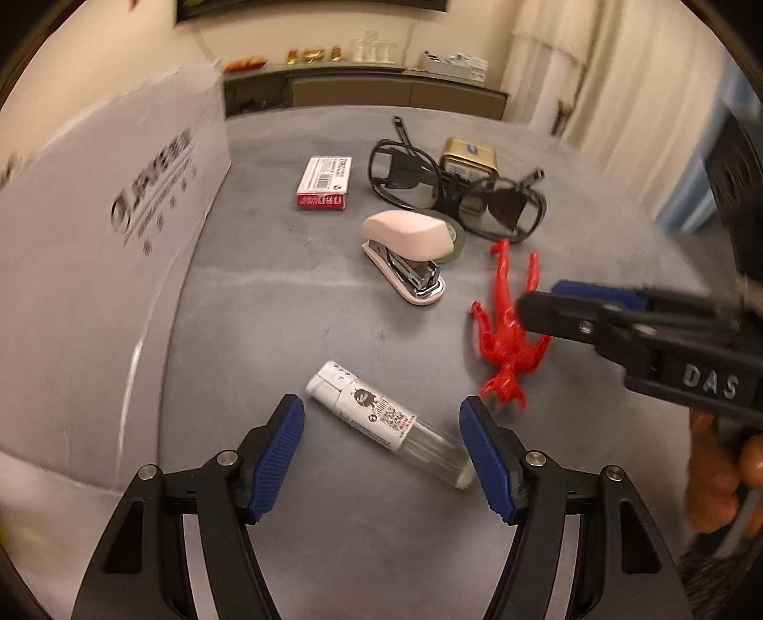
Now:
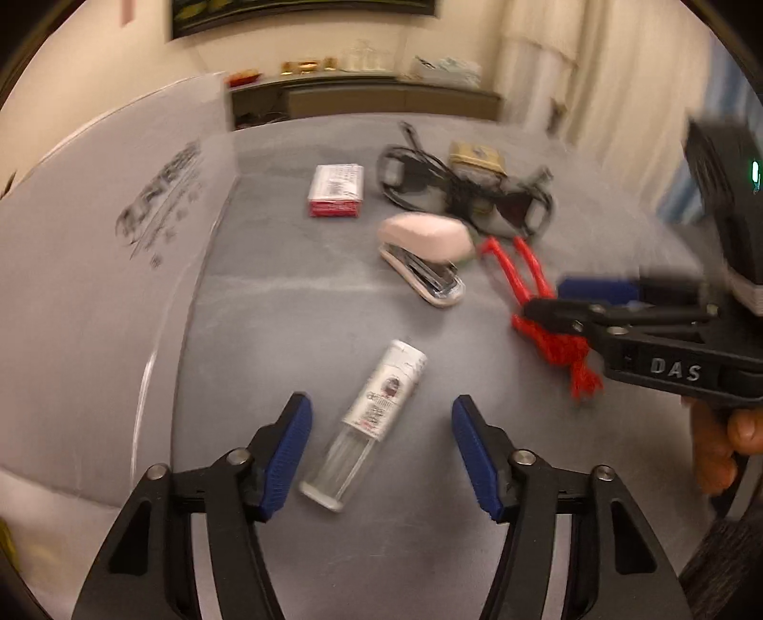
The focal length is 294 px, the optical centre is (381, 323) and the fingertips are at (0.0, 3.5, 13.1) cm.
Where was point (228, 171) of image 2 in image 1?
[221, 160]
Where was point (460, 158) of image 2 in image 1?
[451, 153]
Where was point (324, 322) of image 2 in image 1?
[302, 316]
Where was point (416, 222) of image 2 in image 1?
[397, 219]
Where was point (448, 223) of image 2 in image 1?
[430, 220]
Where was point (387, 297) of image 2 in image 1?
[366, 294]
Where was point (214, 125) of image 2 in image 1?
[208, 114]
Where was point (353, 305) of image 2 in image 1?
[332, 301]
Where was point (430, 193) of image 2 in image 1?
[419, 189]
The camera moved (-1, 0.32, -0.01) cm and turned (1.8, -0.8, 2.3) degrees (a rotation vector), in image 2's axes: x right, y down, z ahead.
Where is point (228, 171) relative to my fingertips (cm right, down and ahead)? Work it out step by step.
Same point in image 1: (221, 160)
Lens distortion: too large to triangulate
Estimated depth ≈ 21.5 cm
Right of the camera ≈ -13.9 cm
Down from the camera ≈ -13.8 cm
Offset = (right, down, depth) - fingertips = (-13.9, -13.8, 21.5) - (0.0, 3.5, 13.1) = (-13.9, -17.3, 8.4) cm
If I closed now, would that point be between the fingertips? no
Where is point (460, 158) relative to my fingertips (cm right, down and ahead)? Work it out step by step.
Same point in image 1: (451, 153)
Lens distortion: too large to triangulate
Estimated depth ≈ 19.6 cm
Right of the camera ≈ 6.2 cm
Down from the camera ≈ -12.8 cm
Offset = (right, down, depth) - fingertips = (6.2, -12.8, 19.6) - (0.0, 3.5, 13.1) = (6.2, -16.3, 6.5) cm
If I closed now, would that point be between the fingertips? no
